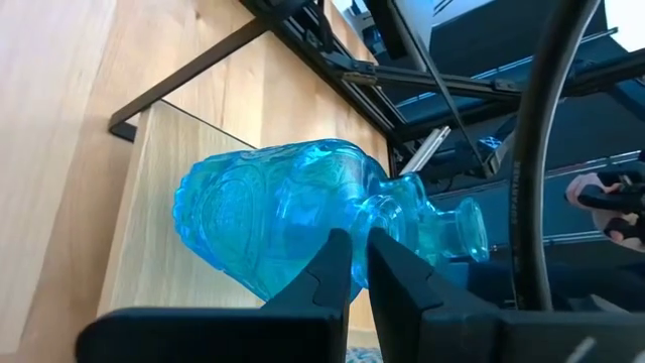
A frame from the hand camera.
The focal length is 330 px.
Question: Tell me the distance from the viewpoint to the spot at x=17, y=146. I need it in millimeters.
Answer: around 157 millimeters

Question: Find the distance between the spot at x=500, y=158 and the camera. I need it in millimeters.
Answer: around 755 millimeters

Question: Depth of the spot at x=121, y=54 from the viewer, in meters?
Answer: around 0.211 meters

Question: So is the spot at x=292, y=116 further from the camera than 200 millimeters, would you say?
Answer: yes

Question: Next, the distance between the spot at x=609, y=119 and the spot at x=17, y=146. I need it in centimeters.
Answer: around 298.8 centimeters

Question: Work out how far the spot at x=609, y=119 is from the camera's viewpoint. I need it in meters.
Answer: around 2.228 meters

